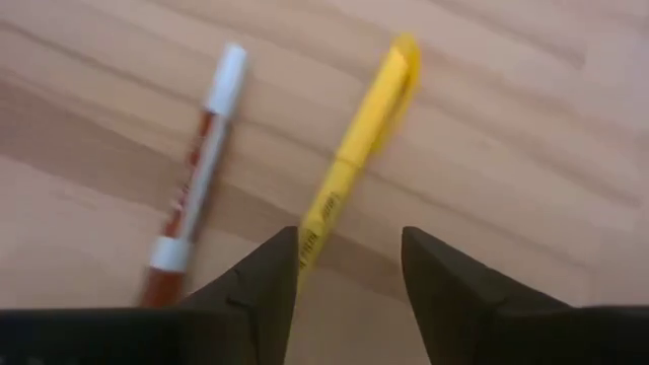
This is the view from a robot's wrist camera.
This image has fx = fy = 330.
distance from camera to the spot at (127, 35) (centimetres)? 14.6 cm.
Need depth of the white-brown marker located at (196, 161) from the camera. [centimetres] 12.9 cm, roughly.
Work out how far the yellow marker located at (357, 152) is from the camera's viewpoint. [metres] About 0.126 m.
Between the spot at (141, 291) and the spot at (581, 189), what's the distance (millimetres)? roughly 178 mm
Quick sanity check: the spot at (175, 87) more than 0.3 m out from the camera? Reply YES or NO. NO
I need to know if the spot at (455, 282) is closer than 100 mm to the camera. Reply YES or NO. YES
